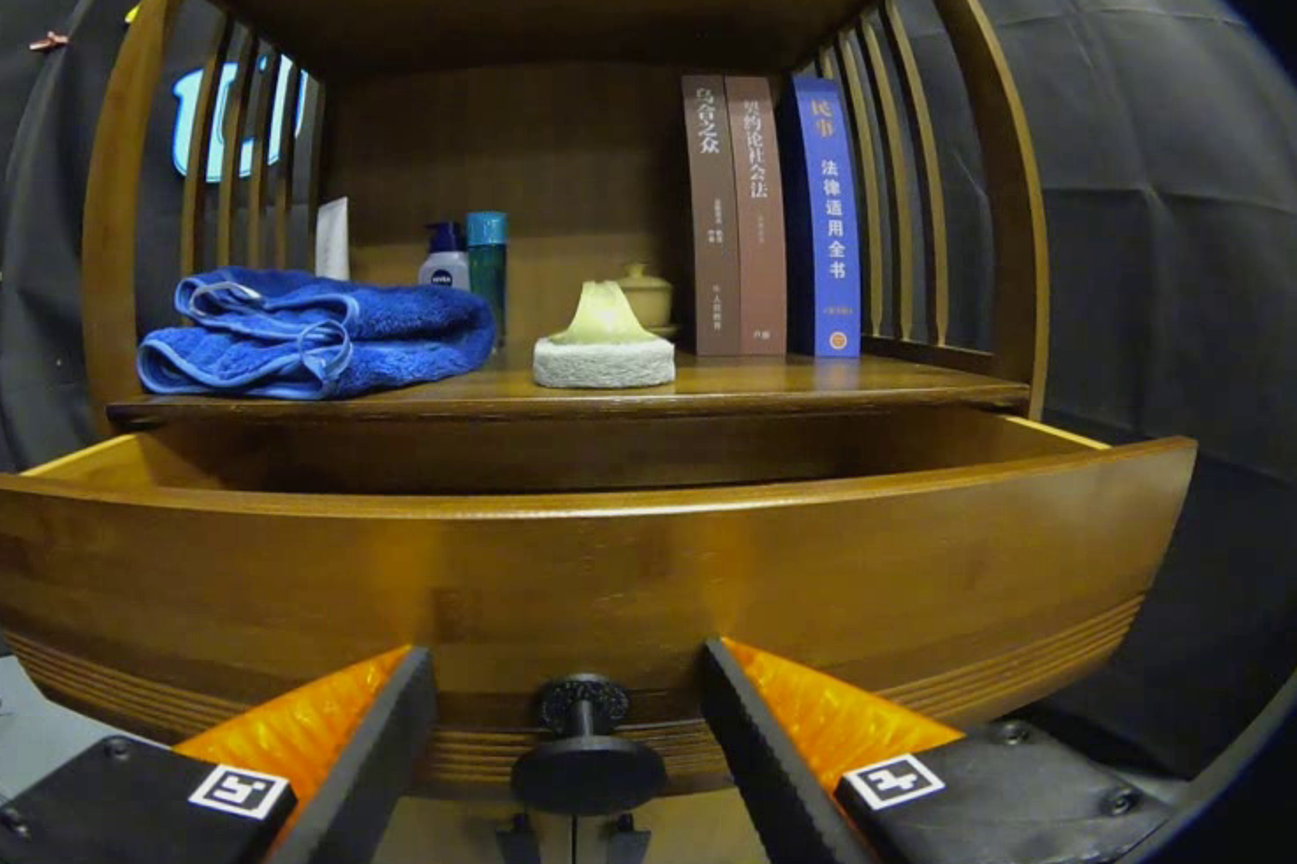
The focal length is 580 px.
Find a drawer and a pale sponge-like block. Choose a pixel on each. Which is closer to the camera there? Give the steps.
Drawer: at (571, 578), depth ≈ 13.5 cm
Pale sponge-like block: at (606, 344), depth ≈ 27.9 cm
Comparison: 13.5 < 27.9
Closer to the camera: drawer
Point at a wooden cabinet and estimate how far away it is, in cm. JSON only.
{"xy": [120, 199], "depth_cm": 23.7}
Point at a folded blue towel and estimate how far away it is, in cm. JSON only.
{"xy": [315, 336], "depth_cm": 27.6}
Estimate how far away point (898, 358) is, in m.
0.40
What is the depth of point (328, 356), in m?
0.25
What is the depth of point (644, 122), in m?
0.54
